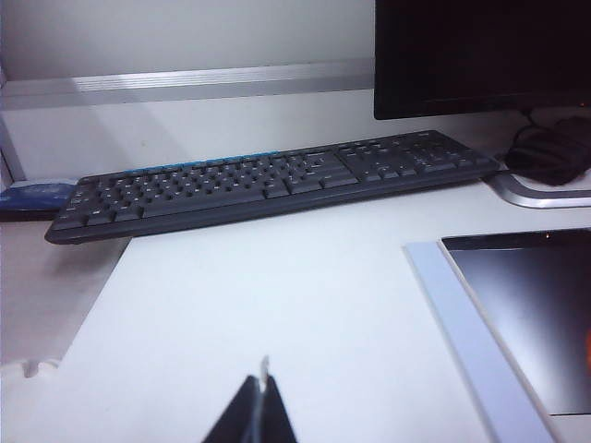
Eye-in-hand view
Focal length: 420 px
sideways offset the black keyboard at (152,200) vs gripper
A rough figure will do. Left: 136 mm.
For this image, determine the depth of the black keyboard at (152,200). A rough figure will do. 399 mm.
